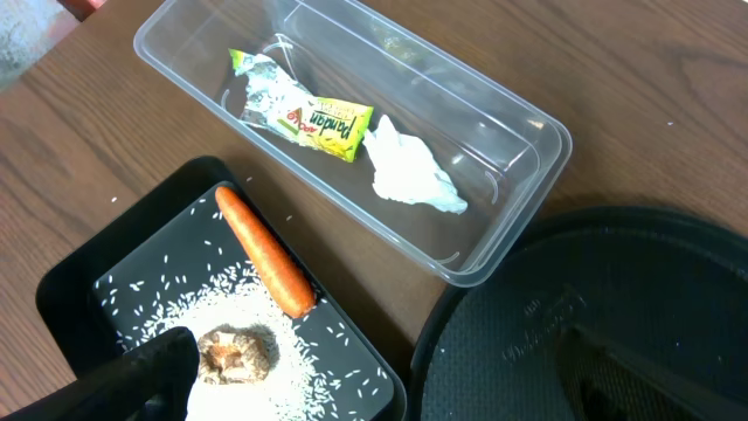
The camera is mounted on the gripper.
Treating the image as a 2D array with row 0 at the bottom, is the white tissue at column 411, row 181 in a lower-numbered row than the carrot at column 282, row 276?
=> no
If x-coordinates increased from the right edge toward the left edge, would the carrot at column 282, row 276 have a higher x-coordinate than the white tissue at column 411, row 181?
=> yes
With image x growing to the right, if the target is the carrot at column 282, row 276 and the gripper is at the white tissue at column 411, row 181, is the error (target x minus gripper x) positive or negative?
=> negative
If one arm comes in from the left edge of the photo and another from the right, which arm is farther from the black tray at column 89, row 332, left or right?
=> right
